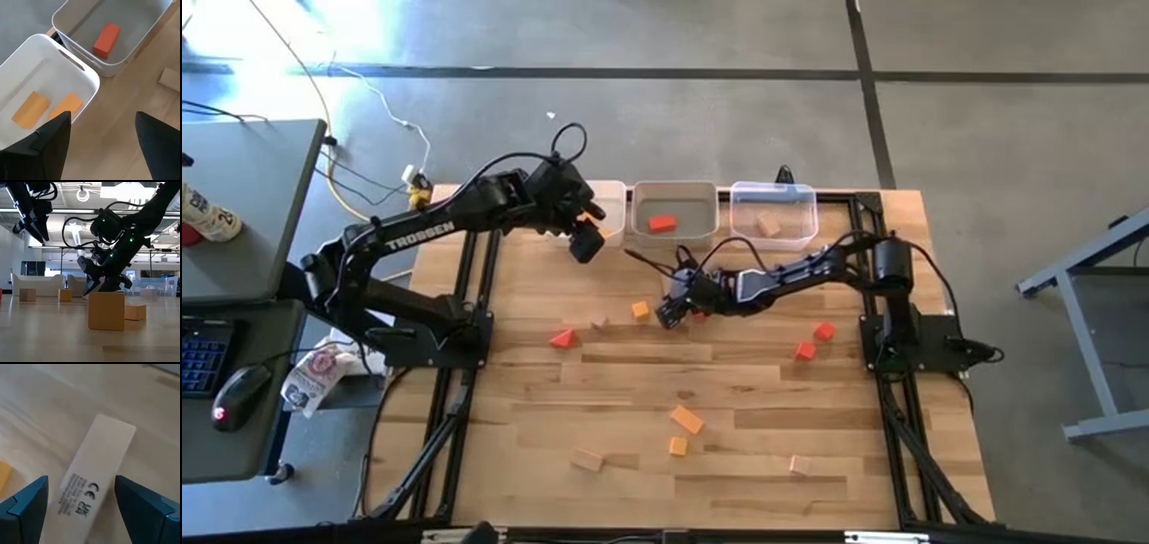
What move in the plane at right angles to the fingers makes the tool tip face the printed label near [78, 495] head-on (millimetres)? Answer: left 3 millimetres / down 9 millimetres
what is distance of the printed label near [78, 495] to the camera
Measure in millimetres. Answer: ~111 millimetres
